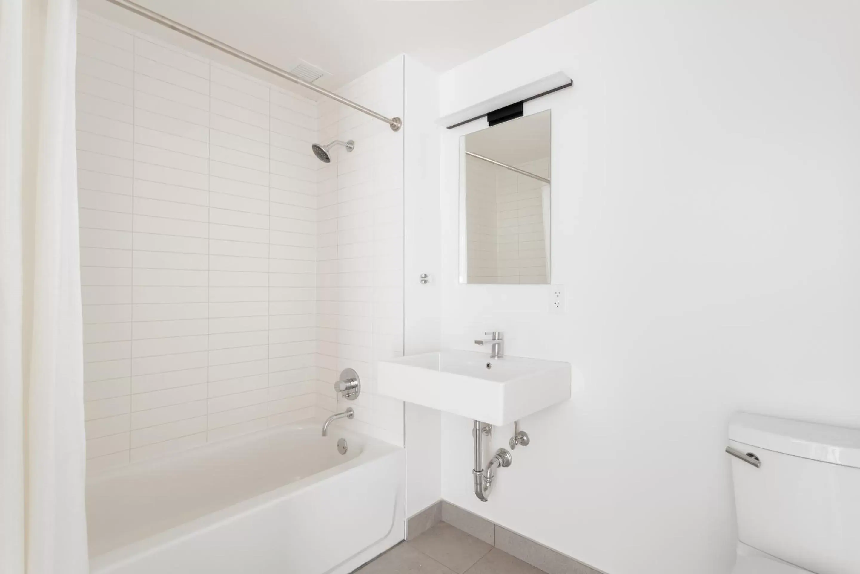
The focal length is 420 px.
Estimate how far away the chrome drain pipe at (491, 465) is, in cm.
198.3
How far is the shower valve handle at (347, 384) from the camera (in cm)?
231.6
